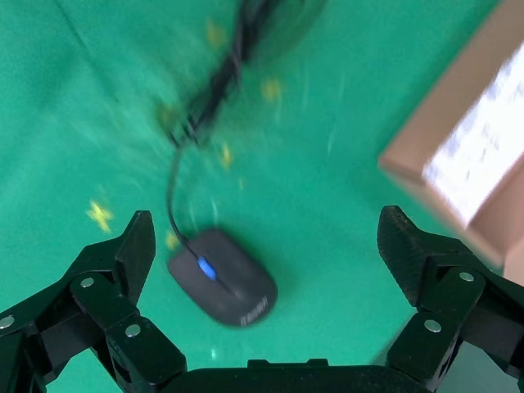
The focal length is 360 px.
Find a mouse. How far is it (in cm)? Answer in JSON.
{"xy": [224, 280], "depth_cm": 30.1}
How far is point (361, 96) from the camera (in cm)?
28.5
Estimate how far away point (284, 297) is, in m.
0.348
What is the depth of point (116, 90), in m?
0.221
